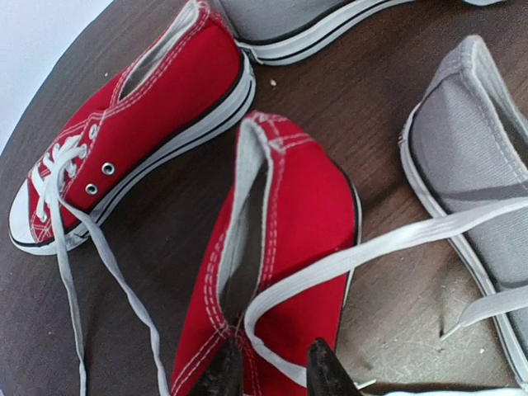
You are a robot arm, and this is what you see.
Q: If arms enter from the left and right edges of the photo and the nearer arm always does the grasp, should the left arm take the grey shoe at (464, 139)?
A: No.
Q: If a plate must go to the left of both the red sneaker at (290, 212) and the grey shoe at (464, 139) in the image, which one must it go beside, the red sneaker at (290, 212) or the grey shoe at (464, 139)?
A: The red sneaker.
